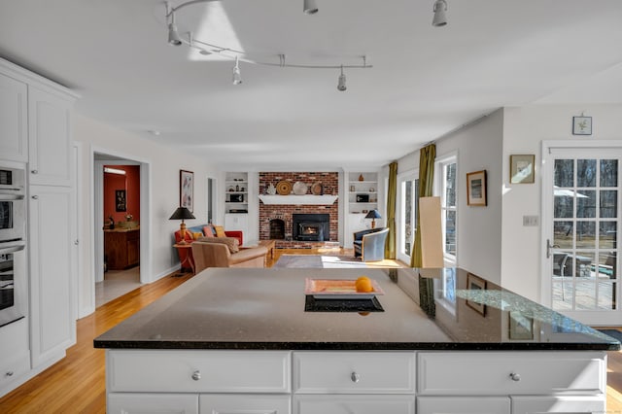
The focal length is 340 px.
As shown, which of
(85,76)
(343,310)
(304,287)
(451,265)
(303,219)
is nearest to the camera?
(343,310)

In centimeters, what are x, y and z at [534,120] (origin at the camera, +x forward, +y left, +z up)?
(356, -232, 89)

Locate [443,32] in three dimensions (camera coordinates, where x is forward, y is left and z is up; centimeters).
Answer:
(199, -77, 101)

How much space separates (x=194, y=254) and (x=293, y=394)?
14.5 ft

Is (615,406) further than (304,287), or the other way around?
(615,406)

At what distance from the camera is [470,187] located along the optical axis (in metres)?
4.21

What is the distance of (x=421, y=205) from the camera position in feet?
16.7

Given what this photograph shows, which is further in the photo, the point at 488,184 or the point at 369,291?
the point at 488,184

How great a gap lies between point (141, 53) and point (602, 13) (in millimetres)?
2689

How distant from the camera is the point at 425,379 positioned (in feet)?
3.95

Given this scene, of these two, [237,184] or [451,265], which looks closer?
[451,265]

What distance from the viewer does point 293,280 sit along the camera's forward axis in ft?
6.65

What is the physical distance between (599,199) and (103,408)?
4.82 metres

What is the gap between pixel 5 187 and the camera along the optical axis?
233 cm

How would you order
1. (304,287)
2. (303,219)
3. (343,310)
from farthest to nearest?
(303,219) > (304,287) > (343,310)

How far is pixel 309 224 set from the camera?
996 centimetres

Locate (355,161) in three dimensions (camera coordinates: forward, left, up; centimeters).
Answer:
(847, -109, 112)

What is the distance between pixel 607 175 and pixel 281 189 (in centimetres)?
753

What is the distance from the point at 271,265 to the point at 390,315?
19.9 feet

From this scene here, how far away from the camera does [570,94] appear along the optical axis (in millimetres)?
3316

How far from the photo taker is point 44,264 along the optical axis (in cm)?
267

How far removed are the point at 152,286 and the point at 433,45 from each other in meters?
5.12

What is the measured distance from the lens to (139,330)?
126cm
